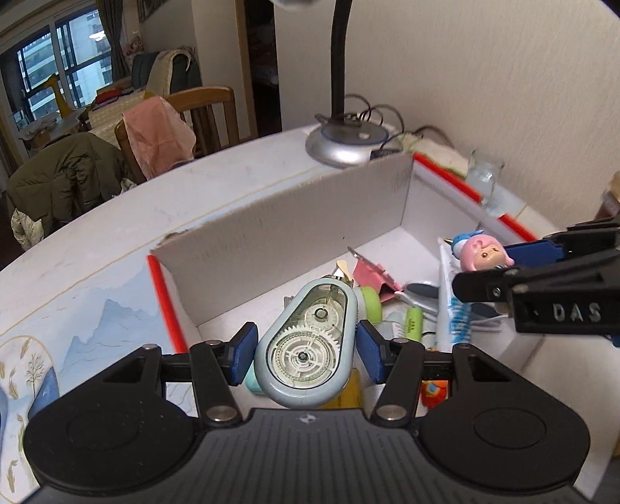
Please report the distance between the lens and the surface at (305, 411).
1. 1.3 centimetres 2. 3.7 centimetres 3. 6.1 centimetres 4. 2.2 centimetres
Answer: 3.
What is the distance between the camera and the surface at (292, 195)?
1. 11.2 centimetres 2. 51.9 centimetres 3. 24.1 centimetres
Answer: 3.
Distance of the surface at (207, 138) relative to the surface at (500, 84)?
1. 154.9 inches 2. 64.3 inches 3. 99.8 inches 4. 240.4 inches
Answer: 2.
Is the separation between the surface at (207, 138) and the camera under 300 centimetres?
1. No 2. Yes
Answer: 2.
